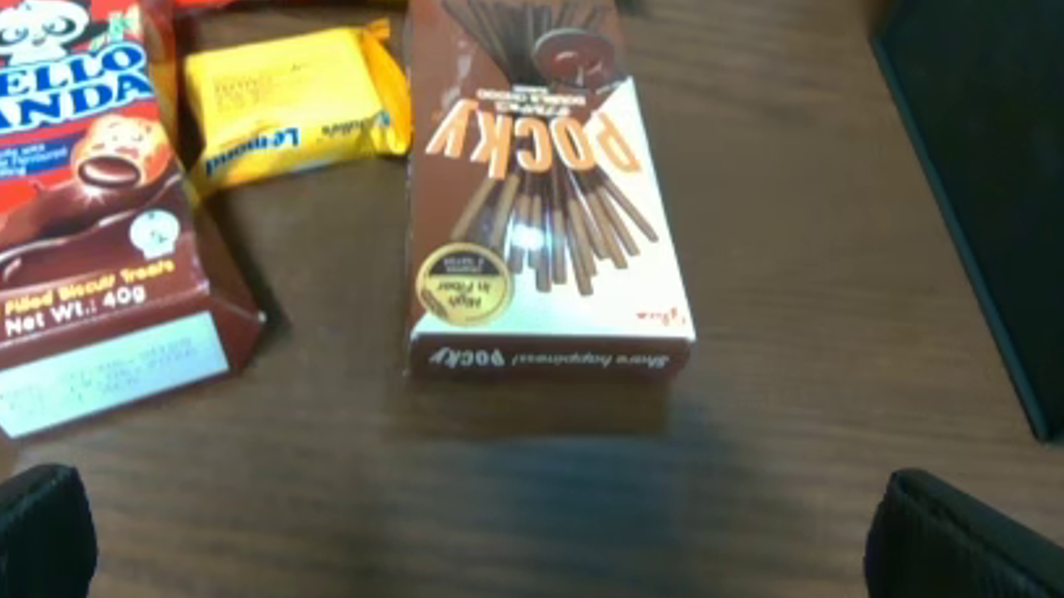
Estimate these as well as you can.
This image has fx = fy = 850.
Were the yellow packet at <296, 97> exchanged with an item placed at the very middle of the picture, in which direction, right or left, would the item be carried?
left
If the picture stays fixed, which way must the frame move to put the yellow packet at <296, 97> in the centre, left or right?
left
